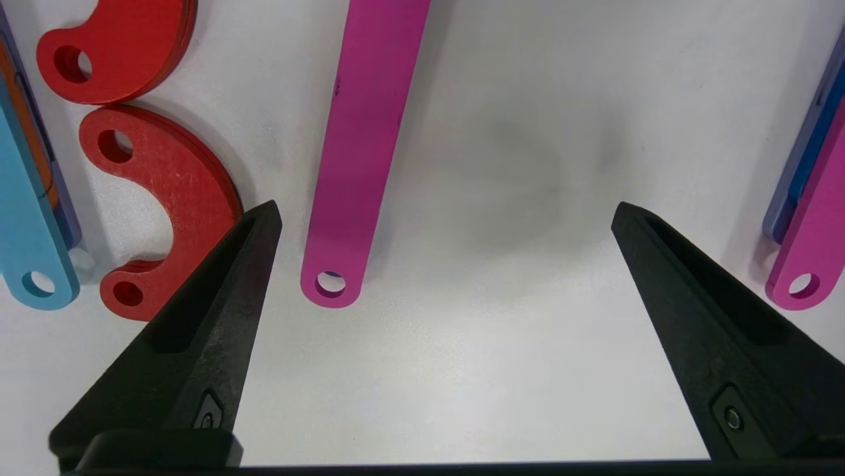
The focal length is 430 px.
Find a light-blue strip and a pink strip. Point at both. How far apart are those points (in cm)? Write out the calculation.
Light-blue strip: at (26, 218), depth ≈ 12.7 cm
Pink strip: at (363, 152), depth ≈ 12.2 cm
Difference across the image ≈ 10.4 cm
Depth difference = 12.7 - 12.2 = 0.5 cm
Distance = √(difference across the image² + depth difference²) = √(10.4² + 0.5²) = 10.4 cm
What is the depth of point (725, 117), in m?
0.13
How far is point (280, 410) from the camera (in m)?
0.17
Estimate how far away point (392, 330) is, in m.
0.16
